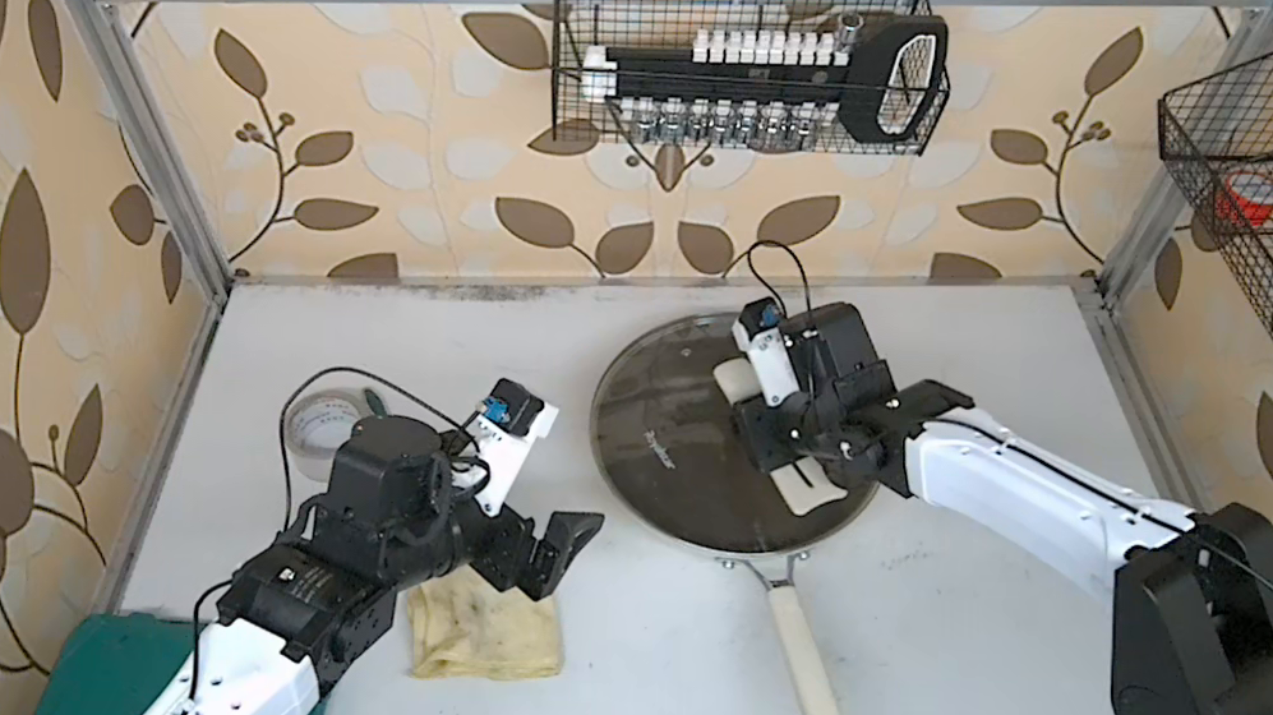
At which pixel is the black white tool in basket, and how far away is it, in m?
(733, 82), 0.847 m
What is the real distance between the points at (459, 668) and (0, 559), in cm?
42.5
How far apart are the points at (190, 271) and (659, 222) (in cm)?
60.7
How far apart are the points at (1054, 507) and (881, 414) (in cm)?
14.3
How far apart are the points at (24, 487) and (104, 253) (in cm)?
26.7
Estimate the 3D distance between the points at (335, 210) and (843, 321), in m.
0.715
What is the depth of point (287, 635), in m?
0.521
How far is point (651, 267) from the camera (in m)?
1.261
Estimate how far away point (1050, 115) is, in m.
1.071
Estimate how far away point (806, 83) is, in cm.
86.0
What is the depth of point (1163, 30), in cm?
99.3
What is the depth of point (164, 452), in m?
1.115
